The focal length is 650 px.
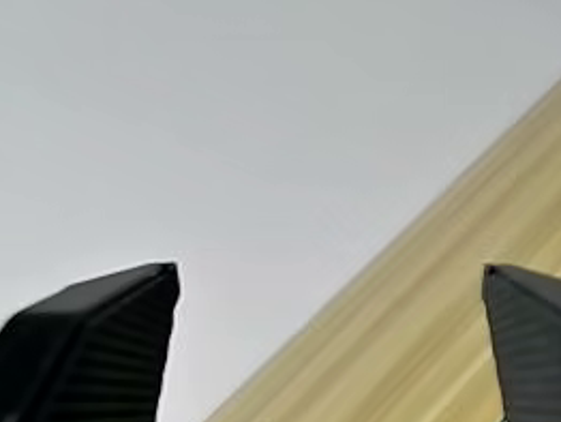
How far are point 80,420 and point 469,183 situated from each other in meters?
0.79

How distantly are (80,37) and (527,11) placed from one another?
2.008 feet

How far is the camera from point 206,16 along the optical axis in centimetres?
77.9

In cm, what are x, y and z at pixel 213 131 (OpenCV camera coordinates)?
(-7.8, -9.2, 75.9)

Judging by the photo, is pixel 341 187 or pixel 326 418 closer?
pixel 326 418

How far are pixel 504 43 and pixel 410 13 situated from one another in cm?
14.7

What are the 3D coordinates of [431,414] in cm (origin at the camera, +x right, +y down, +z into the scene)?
(9.7, 13.1, 41.2)

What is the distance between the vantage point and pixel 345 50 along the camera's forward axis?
82.1 centimetres

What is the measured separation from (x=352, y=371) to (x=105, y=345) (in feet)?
1.72

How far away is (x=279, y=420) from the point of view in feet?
1.97

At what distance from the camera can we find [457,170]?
84.0 centimetres

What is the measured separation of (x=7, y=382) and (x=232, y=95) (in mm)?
725

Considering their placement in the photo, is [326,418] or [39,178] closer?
[326,418]

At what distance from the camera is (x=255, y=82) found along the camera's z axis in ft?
2.57

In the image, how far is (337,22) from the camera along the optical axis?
32.45 inches

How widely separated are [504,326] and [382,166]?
2.396 ft

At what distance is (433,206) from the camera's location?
83.2 cm

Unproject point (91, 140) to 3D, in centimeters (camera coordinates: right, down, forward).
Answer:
(-20.7, -7.8, 72.3)

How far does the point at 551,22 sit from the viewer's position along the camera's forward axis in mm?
921

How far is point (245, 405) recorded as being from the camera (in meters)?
0.71

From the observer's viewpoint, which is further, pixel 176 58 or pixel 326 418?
pixel 176 58
